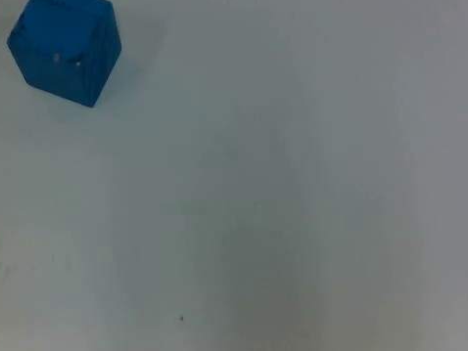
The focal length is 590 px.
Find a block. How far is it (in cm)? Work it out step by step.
Position in the image: (64, 48)
Edges: (15, 23), (116, 61)
Span in the image = √((116 − 15)² + (61 − 23)²) = 108 px
Actual span ≈ 7.0 cm
Depth = focal length × actual span ÷ span in the image = 590 × 7.0 ÷ 108 = 38.2 cm
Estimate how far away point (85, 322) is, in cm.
35.4
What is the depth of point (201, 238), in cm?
36.5
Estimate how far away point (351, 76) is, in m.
0.39
